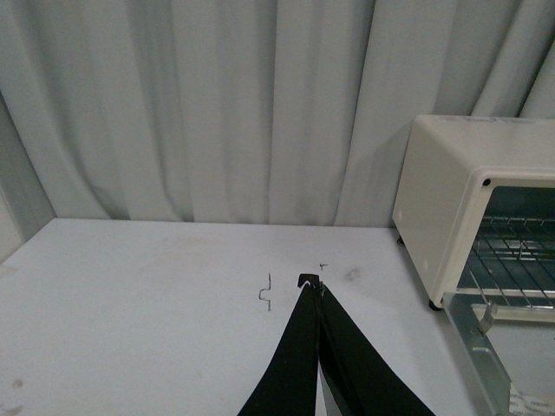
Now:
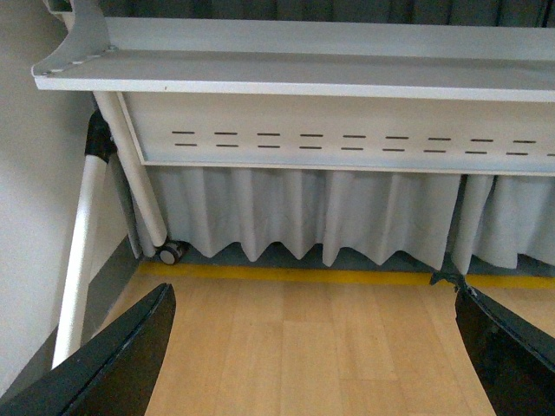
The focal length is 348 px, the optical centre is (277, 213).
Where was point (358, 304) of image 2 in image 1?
hidden
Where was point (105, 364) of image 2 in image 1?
on the gripper
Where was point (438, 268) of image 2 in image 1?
hidden
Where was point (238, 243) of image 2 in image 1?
hidden
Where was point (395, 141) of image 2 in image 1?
hidden
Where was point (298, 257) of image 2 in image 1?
hidden
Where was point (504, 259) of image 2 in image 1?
hidden
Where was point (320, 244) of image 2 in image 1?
hidden
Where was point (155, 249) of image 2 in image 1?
hidden
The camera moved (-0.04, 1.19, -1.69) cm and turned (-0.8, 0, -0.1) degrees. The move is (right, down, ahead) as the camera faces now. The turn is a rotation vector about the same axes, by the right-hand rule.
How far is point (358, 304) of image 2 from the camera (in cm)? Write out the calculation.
In image 1: hidden, so can't triangulate
Depth ≈ 83.5 cm
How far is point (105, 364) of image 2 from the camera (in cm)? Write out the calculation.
In image 1: it moves with the camera, so can't triangulate
Depth ≈ 6.8 cm
